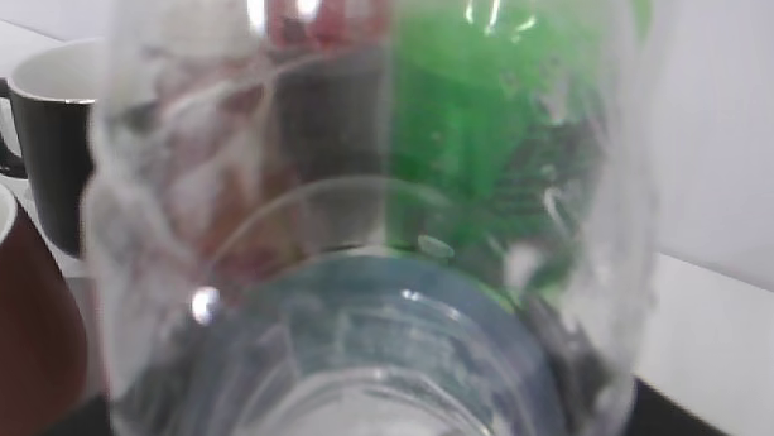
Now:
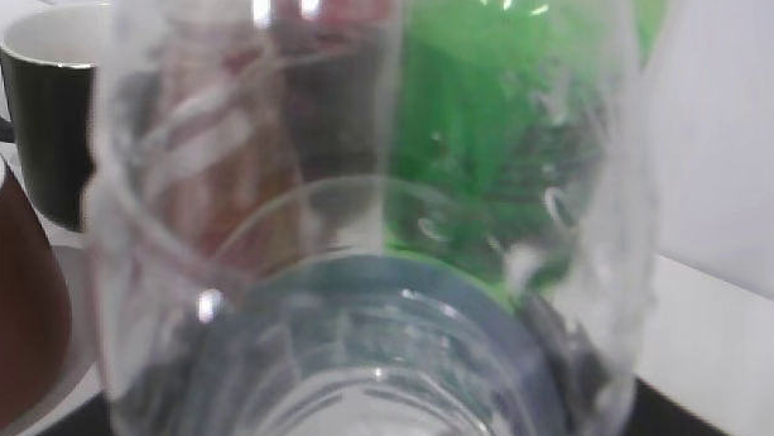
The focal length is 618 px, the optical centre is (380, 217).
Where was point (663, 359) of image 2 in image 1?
[675, 361]
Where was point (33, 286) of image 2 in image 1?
[47, 316]
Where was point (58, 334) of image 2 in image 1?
[74, 362]
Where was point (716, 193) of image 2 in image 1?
[720, 192]
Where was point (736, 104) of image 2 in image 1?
[733, 102]
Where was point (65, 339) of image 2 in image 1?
[80, 367]
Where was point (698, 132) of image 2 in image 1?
[697, 131]
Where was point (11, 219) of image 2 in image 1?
[24, 252]
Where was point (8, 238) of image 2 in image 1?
[20, 271]
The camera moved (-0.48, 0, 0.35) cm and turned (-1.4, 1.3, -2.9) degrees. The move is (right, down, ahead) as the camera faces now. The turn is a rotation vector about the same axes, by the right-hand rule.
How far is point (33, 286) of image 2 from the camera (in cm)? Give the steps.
Same point in image 1: (47, 316)
Lens distortion: small
Without the rotation = (47, 316) rotated by (1.4, -1.3, 2.9) degrees = (26, 284)
Shift in x = 26 − 33 = -7 px, too small to triangulate
Depth by eye ≈ 21.2 cm
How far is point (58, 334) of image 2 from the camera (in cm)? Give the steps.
Same point in image 1: (74, 362)
Lens distortion: small
Without the rotation = (74, 362) rotated by (1.4, -1.3, 2.9) degrees = (51, 332)
Shift in x = 51 − 58 = -7 px, too small to triangulate
Depth by eye ≈ 23.1 cm
